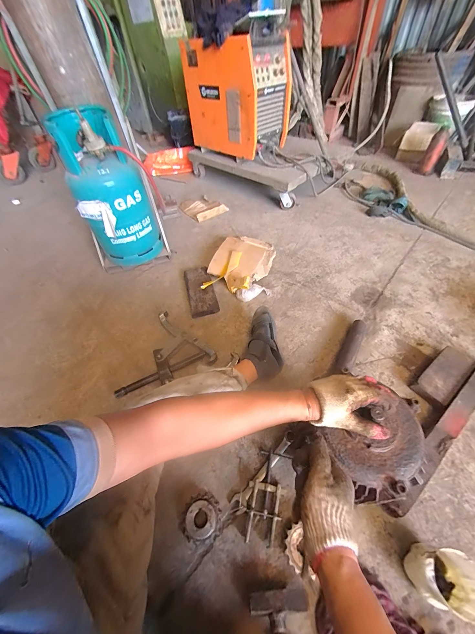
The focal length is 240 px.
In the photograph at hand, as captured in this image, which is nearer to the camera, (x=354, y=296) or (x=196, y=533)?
(x=196, y=533)

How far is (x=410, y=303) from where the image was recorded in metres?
1.022

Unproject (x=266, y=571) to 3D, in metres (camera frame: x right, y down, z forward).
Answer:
(0.066, 0.571, 0.544)

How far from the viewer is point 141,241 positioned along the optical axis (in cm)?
116.0

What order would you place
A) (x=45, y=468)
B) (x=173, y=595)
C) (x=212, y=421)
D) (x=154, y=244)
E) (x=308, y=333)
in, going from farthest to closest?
(x=154, y=244), (x=308, y=333), (x=173, y=595), (x=212, y=421), (x=45, y=468)

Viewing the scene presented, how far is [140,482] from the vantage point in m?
0.456

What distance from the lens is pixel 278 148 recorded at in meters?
1.668

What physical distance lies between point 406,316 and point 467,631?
833 mm

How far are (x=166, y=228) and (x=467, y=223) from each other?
1783 mm

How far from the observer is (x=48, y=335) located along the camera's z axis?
104.9 cm

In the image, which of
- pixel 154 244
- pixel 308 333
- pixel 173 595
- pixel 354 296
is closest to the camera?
pixel 173 595

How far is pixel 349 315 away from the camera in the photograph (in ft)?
3.289

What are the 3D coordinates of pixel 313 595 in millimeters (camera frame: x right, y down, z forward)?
(160, 587, 509)

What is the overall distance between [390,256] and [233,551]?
133.3cm

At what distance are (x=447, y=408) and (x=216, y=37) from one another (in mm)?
1944

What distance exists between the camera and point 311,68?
168.3cm

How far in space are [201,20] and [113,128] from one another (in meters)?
1.073

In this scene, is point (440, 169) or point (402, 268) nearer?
point (402, 268)

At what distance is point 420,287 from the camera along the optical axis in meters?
1.071

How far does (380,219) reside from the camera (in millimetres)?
1459

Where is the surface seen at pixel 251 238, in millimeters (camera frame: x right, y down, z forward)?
(79, -440, 1360)

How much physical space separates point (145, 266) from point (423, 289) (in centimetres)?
132.6
